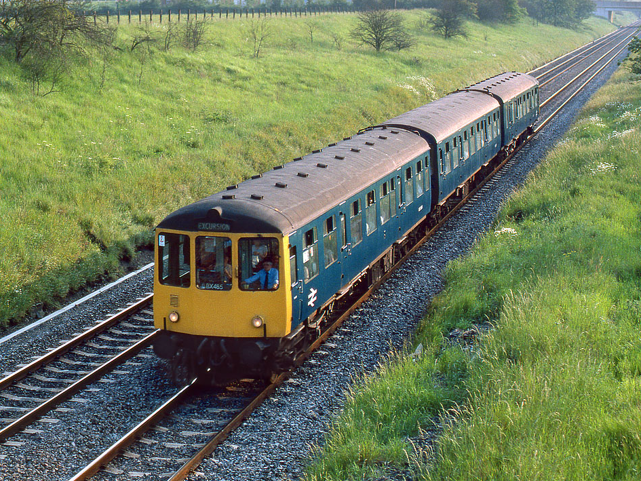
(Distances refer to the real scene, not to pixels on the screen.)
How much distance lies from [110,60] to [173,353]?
23.4 m

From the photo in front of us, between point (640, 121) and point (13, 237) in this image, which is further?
point (640, 121)

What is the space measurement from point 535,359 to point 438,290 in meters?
5.55

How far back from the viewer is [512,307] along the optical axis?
448 inches

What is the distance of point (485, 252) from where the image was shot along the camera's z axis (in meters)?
15.9

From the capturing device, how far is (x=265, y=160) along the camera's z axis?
994 inches

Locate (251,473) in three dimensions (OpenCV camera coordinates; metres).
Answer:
(-0.79, 2.66, 8.40)

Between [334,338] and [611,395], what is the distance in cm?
532

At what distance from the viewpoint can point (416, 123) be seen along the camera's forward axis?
62.5 feet

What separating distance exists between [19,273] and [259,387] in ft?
21.4

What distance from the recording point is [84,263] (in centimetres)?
1618

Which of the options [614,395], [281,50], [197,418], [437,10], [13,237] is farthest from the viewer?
[437,10]

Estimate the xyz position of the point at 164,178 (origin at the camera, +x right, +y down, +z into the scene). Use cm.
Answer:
(-458, -183, 2140)

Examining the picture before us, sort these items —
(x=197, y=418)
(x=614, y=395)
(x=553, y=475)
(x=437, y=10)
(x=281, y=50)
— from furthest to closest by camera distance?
1. (x=437, y=10)
2. (x=281, y=50)
3. (x=197, y=418)
4. (x=614, y=395)
5. (x=553, y=475)

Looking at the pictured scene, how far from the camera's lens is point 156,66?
1294 inches

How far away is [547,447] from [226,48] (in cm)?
3739

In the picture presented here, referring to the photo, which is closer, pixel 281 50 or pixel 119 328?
pixel 119 328

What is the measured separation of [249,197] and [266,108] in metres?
21.3

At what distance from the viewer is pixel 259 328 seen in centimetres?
1028

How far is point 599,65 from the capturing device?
6529 centimetres

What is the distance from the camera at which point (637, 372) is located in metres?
8.94

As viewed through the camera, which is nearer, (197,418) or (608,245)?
(197,418)

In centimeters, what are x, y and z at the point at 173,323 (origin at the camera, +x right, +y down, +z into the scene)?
(-212, 120, 1057)
